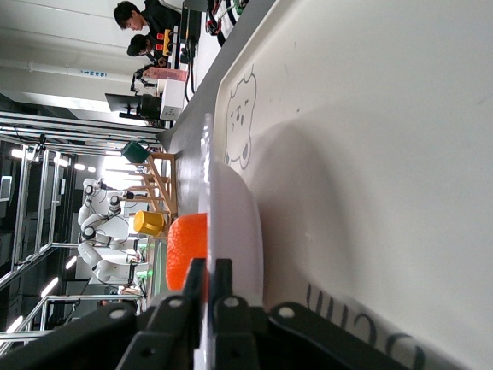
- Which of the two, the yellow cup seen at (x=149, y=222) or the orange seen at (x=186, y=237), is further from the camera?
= yellow cup
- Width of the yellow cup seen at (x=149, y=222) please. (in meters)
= 0.063
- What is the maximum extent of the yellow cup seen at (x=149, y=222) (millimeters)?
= 89
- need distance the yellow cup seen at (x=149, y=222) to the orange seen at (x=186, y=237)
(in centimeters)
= 78.5
